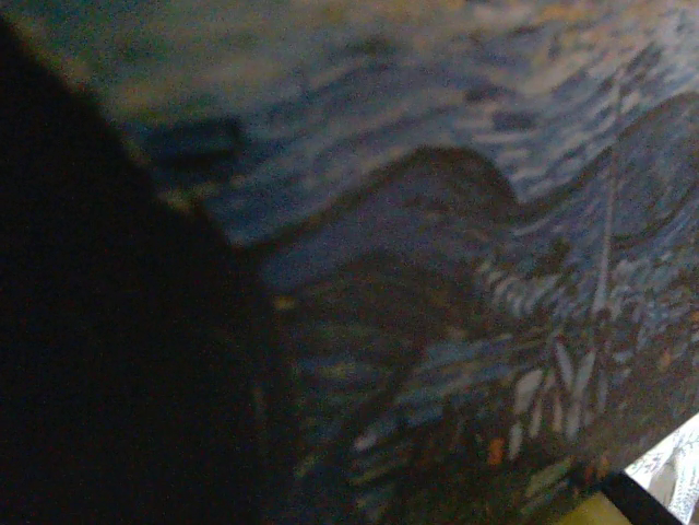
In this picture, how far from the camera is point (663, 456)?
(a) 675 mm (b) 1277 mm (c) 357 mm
c

